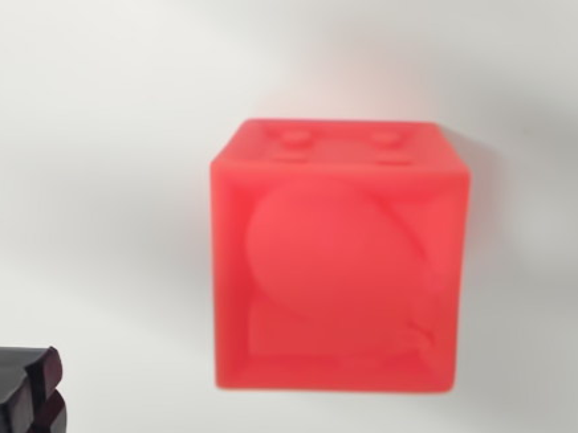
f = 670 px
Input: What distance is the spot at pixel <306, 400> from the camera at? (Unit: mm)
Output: ~217 mm
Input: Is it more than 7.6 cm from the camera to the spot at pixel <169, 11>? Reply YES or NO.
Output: YES
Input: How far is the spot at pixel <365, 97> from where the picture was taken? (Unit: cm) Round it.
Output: ~18 cm
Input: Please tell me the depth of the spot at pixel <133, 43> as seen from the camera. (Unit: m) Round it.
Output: ~0.19 m
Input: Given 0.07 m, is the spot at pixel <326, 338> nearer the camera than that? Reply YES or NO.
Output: NO
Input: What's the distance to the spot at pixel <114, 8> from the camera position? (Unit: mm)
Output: ~183 mm
